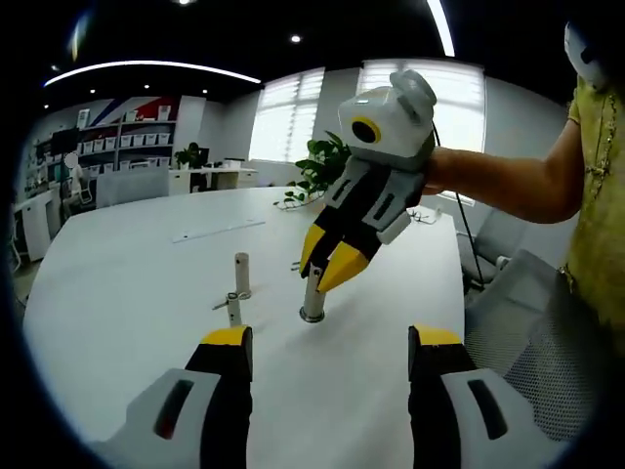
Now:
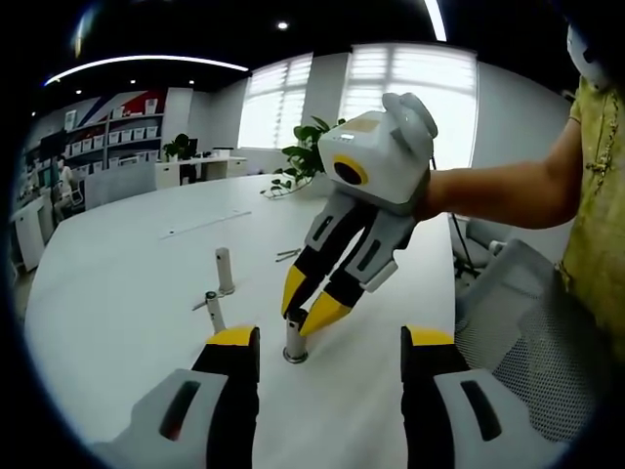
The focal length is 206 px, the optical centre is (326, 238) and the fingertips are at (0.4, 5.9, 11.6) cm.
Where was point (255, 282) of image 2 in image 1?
[272, 289]
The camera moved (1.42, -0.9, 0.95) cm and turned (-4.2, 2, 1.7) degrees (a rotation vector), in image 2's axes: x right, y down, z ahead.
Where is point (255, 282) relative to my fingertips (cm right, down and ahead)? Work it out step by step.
Same point in image 1: (272, 289)
Lens distortion: too large to triangulate
Depth by eye ≈ 29.6 cm
Right of the camera ≈ -10.9 cm
Down from the camera ≈ 6.8 cm
From the fingertips = (right, down, depth) − fingertips = (-10.9, 6.8, 29.6) − (0.4, 5.9, 11.6) = (-11.3, 0.9, 18.0) cm
Between the fingers? no
